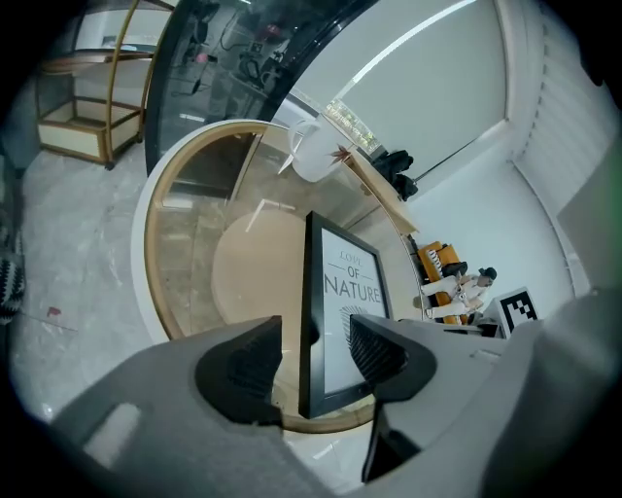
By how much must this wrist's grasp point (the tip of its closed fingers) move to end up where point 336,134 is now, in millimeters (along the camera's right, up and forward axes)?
(22, 200, 56)

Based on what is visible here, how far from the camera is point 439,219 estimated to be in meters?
2.439

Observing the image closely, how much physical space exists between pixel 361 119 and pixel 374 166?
1.866 ft

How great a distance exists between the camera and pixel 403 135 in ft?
3.888

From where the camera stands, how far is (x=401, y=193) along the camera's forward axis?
1674 mm

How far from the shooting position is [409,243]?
2812 millimetres

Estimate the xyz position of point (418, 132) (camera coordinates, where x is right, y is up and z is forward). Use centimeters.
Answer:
(112.5, 122.1, 114.6)

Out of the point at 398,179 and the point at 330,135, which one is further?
the point at 398,179

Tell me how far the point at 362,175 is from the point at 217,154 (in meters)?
0.601

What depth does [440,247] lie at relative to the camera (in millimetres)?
2129

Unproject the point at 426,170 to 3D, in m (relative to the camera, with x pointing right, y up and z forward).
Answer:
(1.674, 1.125, 1.737)

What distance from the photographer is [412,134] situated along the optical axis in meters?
1.170

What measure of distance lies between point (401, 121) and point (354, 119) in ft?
1.589

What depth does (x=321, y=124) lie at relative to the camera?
0.526 ft

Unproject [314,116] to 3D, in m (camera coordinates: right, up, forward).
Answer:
(0.005, 1.087, 0.995)

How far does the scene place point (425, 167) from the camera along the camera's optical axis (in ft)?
5.517

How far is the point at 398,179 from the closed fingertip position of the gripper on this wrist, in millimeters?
2048

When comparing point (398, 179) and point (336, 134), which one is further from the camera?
point (398, 179)

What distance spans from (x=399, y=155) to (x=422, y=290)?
6.483 ft

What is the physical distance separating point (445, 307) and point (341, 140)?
8.557ft

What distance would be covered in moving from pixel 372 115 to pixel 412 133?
22.48 inches

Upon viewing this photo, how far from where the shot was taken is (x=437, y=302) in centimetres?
192.3
